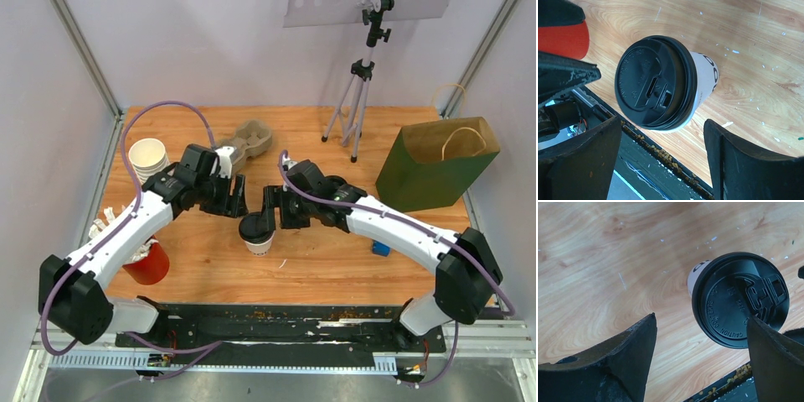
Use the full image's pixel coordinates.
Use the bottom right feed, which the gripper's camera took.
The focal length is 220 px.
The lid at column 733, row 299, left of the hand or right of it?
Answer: Right.
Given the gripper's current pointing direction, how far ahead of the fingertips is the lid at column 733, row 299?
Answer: 0.034 m.
